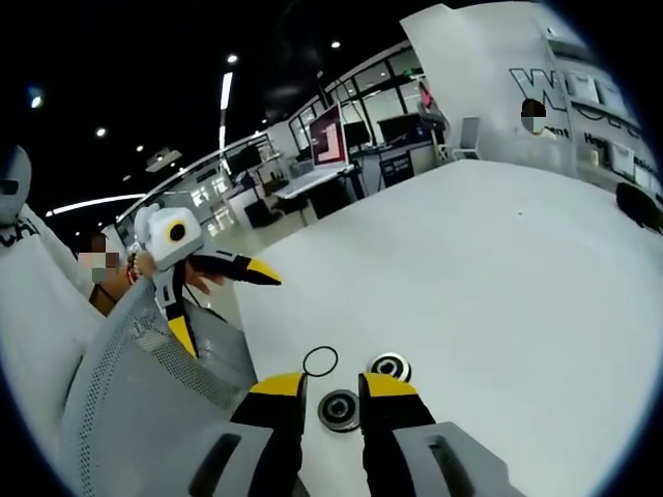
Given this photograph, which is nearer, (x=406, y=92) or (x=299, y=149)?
(x=406, y=92)

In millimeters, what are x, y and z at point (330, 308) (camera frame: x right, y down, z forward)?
(-4, 65, 318)

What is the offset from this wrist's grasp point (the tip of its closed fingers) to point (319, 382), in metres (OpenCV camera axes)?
(-0.020, 0.070, 0.092)

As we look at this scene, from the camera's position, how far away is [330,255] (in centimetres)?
45.2

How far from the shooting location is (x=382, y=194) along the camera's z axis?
0.705 metres

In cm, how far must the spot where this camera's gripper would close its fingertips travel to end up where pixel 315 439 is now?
11.4

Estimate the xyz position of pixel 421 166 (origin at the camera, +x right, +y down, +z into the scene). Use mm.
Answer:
(908, -1021, 1986)

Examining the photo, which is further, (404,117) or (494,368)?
(404,117)

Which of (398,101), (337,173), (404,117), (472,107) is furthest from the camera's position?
(398,101)

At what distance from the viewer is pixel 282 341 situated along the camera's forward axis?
0.287 m

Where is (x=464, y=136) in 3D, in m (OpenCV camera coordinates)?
(1.283, -1.257, 1.591)

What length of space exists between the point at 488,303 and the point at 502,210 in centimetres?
31.4

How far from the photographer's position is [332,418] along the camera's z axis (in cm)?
16.1

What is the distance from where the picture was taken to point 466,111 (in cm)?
142.0

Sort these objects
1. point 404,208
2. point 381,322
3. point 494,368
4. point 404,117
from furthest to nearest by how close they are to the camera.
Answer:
1. point 404,117
2. point 404,208
3. point 381,322
4. point 494,368

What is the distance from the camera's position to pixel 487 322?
0.204m

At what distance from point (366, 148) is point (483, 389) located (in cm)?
267.7

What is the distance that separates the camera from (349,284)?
352mm

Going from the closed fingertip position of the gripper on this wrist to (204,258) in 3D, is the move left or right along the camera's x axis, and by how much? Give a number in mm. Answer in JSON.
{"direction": "left", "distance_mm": 174}

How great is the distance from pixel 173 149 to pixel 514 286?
15.613 feet

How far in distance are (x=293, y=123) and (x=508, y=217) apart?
4970 mm

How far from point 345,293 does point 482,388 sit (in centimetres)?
23.7

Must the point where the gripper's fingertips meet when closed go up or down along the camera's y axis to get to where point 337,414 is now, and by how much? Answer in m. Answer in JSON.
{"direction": "down", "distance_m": 0.074}

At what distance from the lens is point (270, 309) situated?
0.358 metres

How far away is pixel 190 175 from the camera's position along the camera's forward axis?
144.03 inches

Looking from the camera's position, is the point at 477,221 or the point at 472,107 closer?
the point at 477,221

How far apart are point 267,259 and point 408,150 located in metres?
1.956
